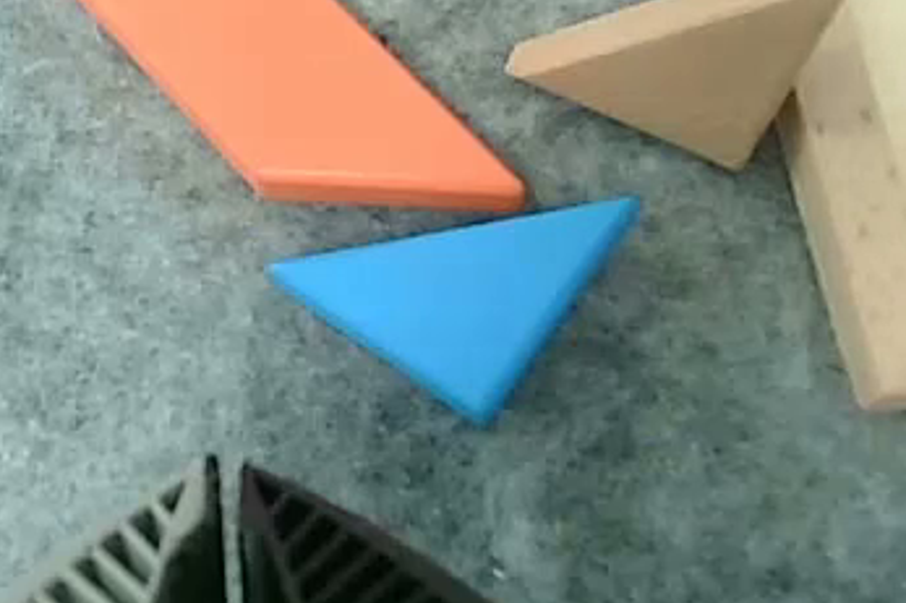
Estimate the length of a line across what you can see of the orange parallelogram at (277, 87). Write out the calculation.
True span: about 2.6 cm
Opposite edges: (219, 148), (349, 15)
Apparent span = sqrt((349 - 219)^2 + (148 - 15)^2) = 186 px
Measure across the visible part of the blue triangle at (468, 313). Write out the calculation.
True span: about 2.4 cm
Opposite edges: (453, 231), (489, 421)
Apparent span = sqrt((489 - 453)^2 + (421 - 231)^2) = 193 px
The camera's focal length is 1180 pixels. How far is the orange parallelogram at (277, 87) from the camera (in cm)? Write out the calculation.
Distance = focal length * true span / apparent span = 1180 * 2.6 / 186 = 16.5 cm
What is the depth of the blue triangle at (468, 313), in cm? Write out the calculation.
Distance = focal length * true span / apparent span = 1180 * 2.4 / 193 = 14.7 cm
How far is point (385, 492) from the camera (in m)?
0.151
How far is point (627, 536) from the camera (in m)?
0.147
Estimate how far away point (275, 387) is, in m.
0.156
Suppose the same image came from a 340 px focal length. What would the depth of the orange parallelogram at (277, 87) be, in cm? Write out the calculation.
Distance = focal length * true span / apparent span = 340 * 2.6 / 186 = 4.8 cm
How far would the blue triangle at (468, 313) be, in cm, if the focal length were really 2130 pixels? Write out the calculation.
Distance = focal length * true span / apparent span = 2130 * 2.4 / 193 = 26.5 cm
